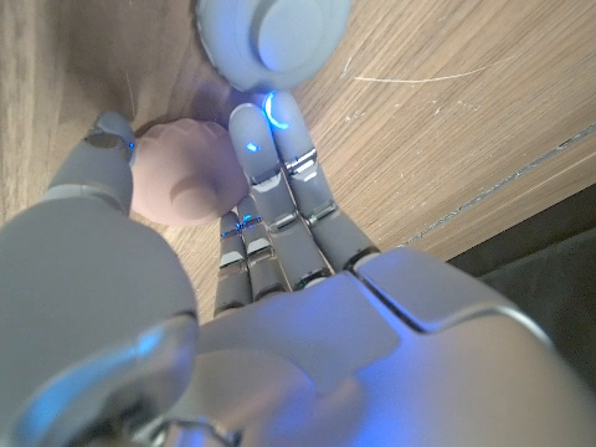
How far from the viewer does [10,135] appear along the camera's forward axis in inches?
4.31

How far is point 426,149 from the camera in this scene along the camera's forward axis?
24.8 centimetres

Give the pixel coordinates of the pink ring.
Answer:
[181,180]

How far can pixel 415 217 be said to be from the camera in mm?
368

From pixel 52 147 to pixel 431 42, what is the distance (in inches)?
7.92

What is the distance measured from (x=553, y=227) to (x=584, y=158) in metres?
0.18

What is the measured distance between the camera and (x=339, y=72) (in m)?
0.15

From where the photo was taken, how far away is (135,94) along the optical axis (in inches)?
4.67

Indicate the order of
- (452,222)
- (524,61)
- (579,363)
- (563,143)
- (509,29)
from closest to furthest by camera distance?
(509,29) → (524,61) → (563,143) → (452,222) → (579,363)

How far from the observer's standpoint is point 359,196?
0.27 metres

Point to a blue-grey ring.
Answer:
[271, 36]

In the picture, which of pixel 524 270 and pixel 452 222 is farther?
pixel 524 270

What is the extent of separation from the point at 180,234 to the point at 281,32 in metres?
0.16

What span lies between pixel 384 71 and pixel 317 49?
0.07 metres

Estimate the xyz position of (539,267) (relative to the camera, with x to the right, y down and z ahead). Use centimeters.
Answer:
(41.6, 7.2, 54.6)

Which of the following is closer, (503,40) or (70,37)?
(70,37)

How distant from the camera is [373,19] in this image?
13.7 centimetres

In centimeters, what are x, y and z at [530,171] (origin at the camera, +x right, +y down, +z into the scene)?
(27.3, -5.6, 37.3)

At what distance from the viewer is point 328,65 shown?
147mm
